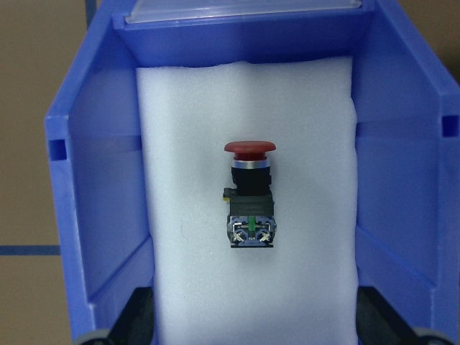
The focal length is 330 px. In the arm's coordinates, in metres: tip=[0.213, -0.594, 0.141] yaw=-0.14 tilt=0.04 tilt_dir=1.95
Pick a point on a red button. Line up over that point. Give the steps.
Red button: at (249, 209)
Spot straight below the gripper: (252, 241)
Error right in the picture ≈ -0.002 m
Error up in the picture ≈ 0.025 m
Picture right, in the arm's axes = (cos(yaw), sin(yaw)) = (cos(-0.14), sin(-0.14)) = (0.990, -0.140)
Picture up, in the arm's axes = (-sin(yaw), cos(yaw)) = (0.140, 0.990)
Move = error right · picture right + error up · picture up = -0.002 · (0.990, -0.140) + 0.025 · (0.140, 0.990) = (0.002, 0.025) m
New position = tip + move = (0.213, -0.594) + (0.002, 0.025) = (0.215, -0.569) m
Distance to move = √(0.002² + 0.025²) = 0.025 m
Lined up to begin with (within 0.02 m)? 0.025 ≥ 0.02, so no
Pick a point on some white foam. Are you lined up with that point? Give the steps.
White foam: at (179, 143)
Spot straight below the gripper: (252, 241)
Error right in the picture ≈ -0.057 m
Error up in the picture ≈ 0.075 m
Picture right, in the arm's axes = (cos(yaw), sin(yaw)) = (cos(-0.14), sin(-0.14)) = (0.990, -0.140)
Picture up, in the arm's axes = (-sin(yaw), cos(yaw)) = (0.140, 0.990)
Move = error right · picture right + error up · picture up = -0.057 · (0.990, -0.140) + 0.075 · (0.140, 0.990) = (-0.046, 0.082) m
New position = tip + move = (0.213, -0.594) + (-0.046, 0.082) = (0.167, -0.512) m
Distance to move = √((-0.046)² + 0.082²) = 0.094 m
Lined up (within 0.02 m)? 0.094 ≥ 0.02, so no
